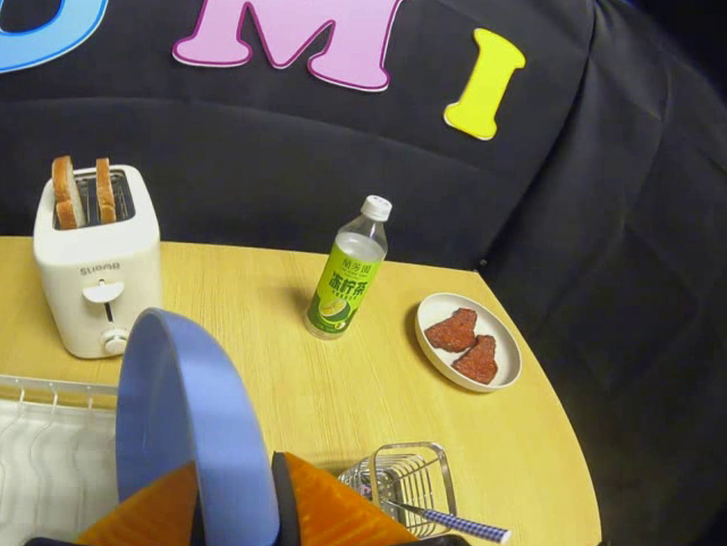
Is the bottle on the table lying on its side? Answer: No, the bottle is standing upright.
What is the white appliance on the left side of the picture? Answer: A toaster
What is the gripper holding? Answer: A blue plate or shallow bowl
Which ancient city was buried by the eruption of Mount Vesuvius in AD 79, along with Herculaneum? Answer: Pompeii
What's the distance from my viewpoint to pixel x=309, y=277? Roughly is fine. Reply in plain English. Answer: From the viewpoint of this photo, pixel x=309, y=277 is 57cm away.
